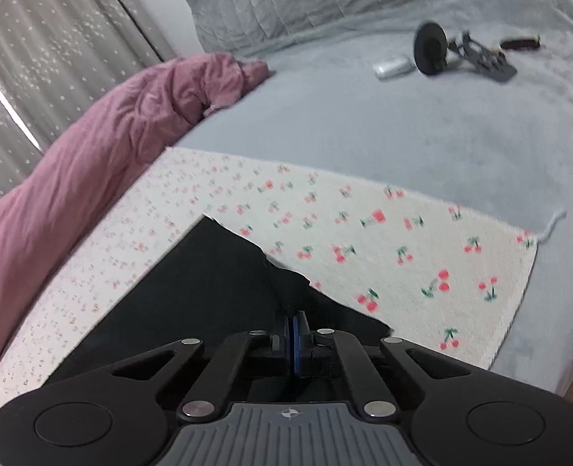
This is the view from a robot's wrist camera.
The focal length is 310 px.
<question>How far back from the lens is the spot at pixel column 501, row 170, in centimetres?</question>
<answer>Roughly 18.1cm.</answer>
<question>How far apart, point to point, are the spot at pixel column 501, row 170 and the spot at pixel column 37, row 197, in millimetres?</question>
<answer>Looks like 827mm.</answer>
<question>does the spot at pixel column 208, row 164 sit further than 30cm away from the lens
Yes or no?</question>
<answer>yes</answer>
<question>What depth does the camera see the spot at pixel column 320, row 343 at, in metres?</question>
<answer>That's 0.098m.</answer>
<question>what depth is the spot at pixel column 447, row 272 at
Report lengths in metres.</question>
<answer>The camera is 0.153m from the spot at pixel column 447, row 272.</answer>
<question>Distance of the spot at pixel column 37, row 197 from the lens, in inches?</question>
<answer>22.3in or so.</answer>
